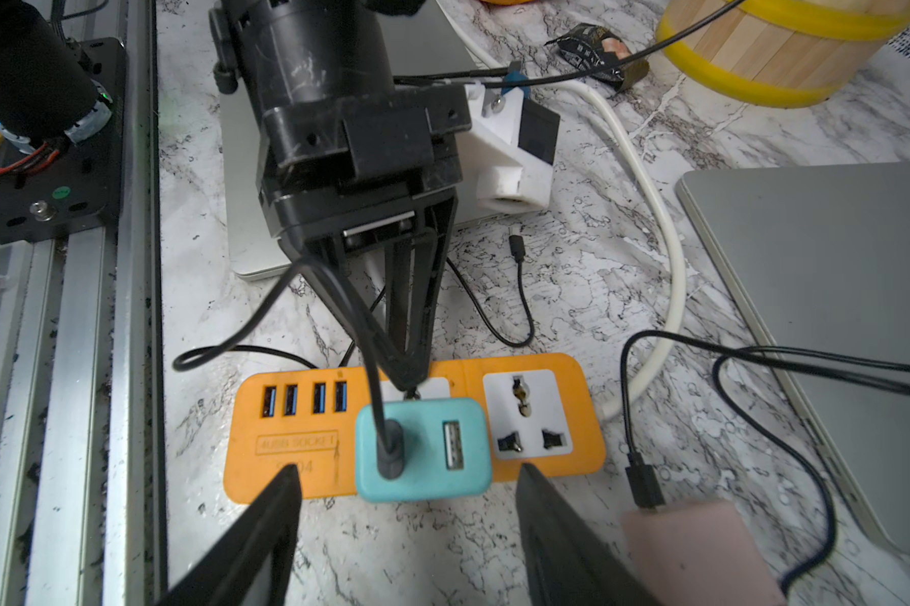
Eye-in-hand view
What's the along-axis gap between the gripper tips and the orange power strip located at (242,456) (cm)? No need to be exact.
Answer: 3 centimetres
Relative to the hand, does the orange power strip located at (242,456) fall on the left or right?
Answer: Left
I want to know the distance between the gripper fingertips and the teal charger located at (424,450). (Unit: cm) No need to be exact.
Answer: 1 centimetre
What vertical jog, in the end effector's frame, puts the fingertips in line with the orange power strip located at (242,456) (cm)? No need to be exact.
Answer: Down: 3 centimetres
